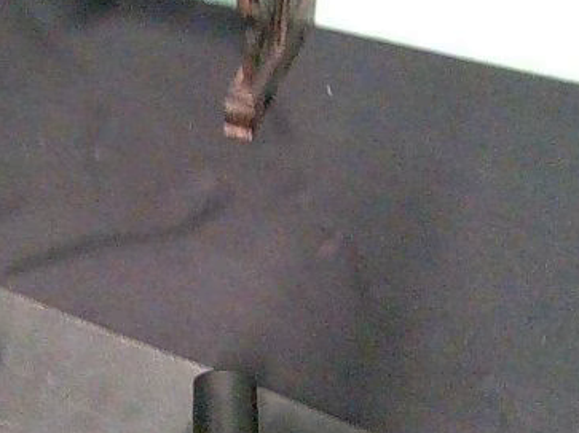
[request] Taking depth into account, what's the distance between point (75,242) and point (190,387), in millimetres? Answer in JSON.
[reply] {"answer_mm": 79}
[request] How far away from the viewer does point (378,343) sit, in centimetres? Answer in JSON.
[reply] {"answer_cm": 22.3}
